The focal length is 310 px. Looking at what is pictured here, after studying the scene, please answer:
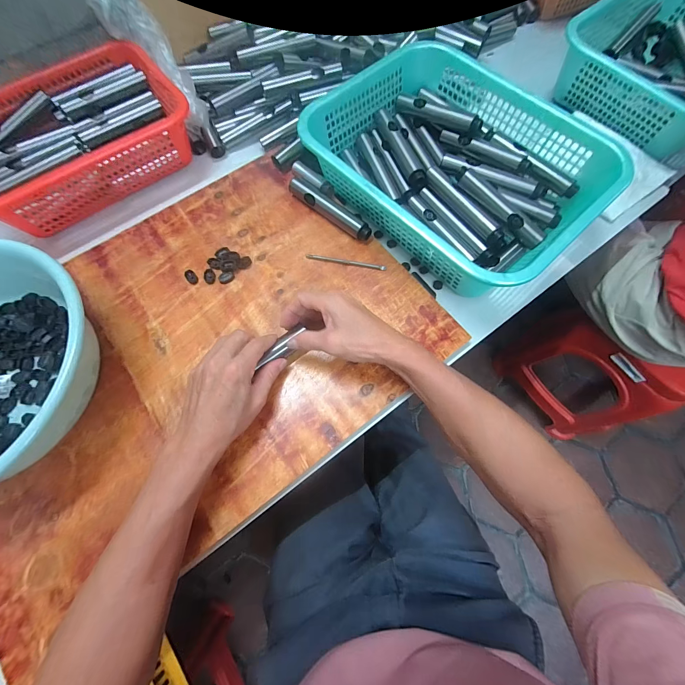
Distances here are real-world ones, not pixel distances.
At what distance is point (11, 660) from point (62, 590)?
0.210ft

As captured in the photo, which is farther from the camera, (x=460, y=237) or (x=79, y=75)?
(x=79, y=75)

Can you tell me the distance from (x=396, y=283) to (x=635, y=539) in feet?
3.65

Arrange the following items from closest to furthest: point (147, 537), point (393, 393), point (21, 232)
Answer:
point (147, 537) < point (393, 393) < point (21, 232)

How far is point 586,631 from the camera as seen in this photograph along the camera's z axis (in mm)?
219

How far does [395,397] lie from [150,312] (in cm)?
35.4

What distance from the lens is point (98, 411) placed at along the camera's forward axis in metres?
0.39

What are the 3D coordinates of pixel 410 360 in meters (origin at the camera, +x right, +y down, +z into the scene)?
(0.072, 0.019, 0.329)

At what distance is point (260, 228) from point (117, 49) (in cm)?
39.4

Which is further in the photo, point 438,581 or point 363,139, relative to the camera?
point 363,139

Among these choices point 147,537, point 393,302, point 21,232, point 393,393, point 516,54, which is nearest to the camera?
point 147,537

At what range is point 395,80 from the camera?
49.8 cm

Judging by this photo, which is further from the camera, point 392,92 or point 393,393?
point 392,92

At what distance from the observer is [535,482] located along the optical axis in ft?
0.98

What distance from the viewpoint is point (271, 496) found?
351mm

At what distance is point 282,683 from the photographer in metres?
0.35

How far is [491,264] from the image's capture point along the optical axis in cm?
43.4

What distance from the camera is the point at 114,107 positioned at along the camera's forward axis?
1.703 feet

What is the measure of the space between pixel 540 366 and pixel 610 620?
1039mm

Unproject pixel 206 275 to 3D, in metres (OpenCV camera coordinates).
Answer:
(-0.196, -0.096, 0.445)

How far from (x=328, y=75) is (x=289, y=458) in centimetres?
61.1

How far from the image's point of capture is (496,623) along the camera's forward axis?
0.38 m

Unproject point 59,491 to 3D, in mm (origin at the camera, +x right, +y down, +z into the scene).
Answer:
(-325, 170, 354)
